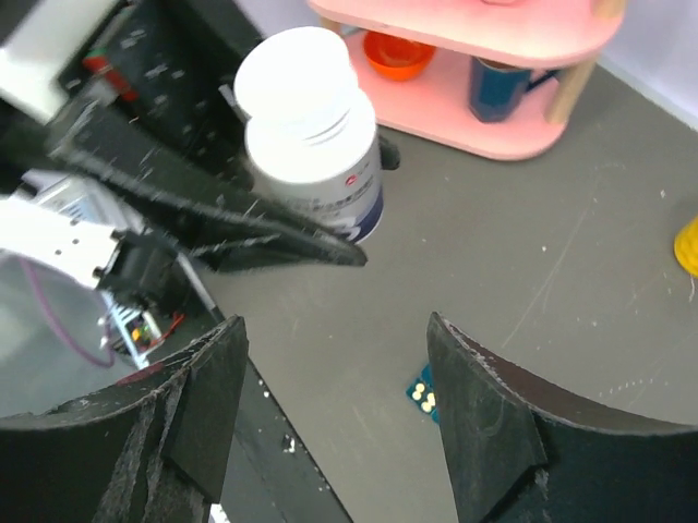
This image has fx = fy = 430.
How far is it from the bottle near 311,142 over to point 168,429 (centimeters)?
10.1
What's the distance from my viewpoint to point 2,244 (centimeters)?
42.2
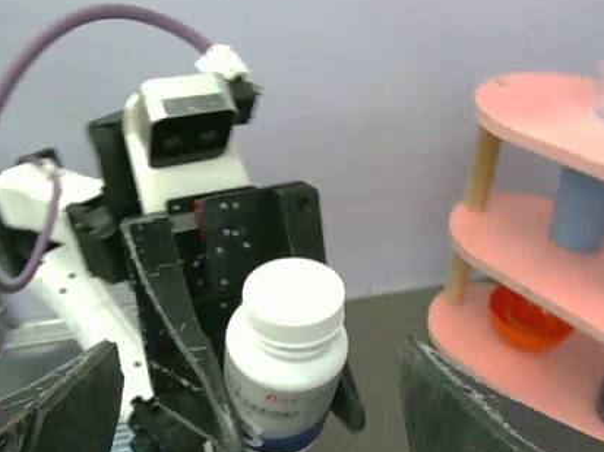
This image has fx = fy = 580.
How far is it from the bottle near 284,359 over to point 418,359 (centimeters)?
9.0
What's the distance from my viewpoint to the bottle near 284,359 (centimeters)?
21.3
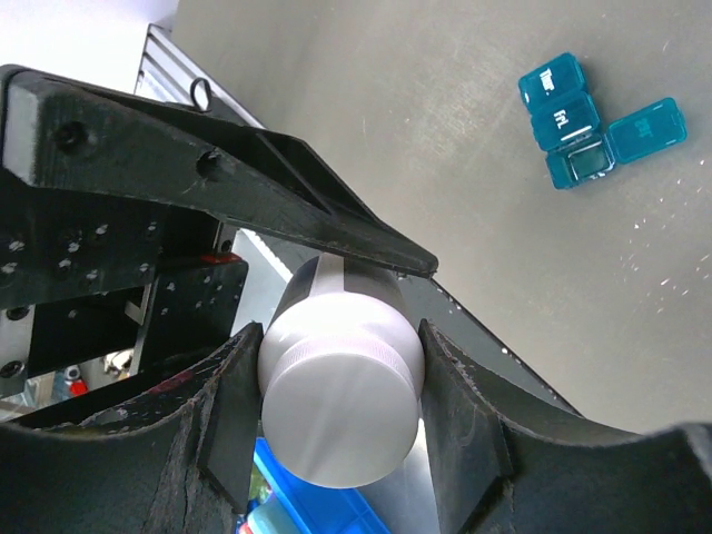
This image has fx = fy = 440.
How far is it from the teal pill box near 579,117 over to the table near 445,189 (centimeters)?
12.3
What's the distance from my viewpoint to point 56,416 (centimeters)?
13.0
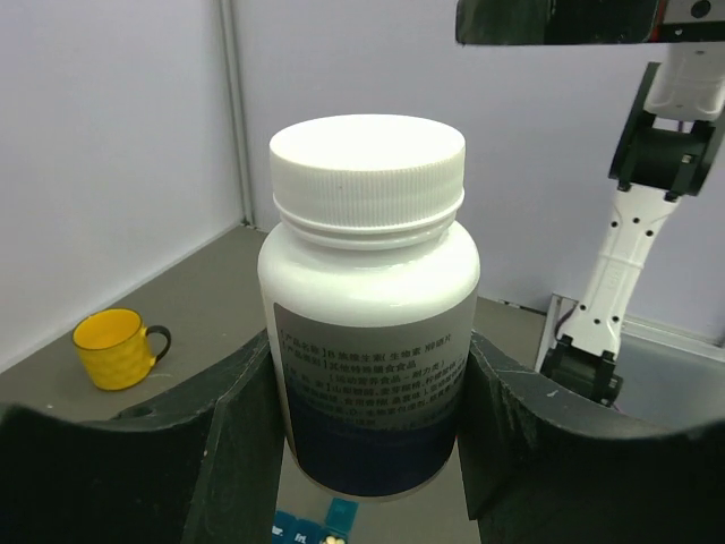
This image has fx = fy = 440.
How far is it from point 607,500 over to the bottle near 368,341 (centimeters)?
4.5
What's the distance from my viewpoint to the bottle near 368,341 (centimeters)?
8.4
